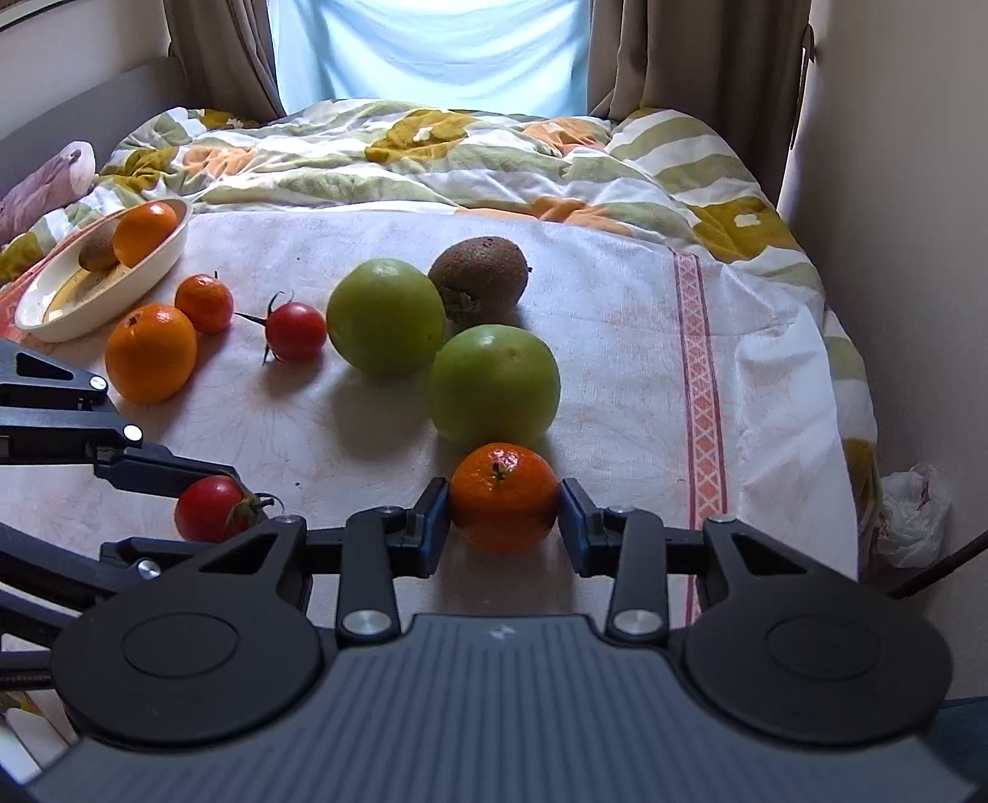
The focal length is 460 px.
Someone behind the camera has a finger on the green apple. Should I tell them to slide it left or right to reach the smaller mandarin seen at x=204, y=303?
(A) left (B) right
A

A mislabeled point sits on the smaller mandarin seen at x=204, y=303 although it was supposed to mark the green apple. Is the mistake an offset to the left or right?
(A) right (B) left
B

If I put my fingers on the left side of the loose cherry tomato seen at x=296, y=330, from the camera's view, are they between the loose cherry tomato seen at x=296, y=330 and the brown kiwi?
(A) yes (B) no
B

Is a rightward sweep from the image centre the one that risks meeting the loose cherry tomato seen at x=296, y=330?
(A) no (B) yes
A

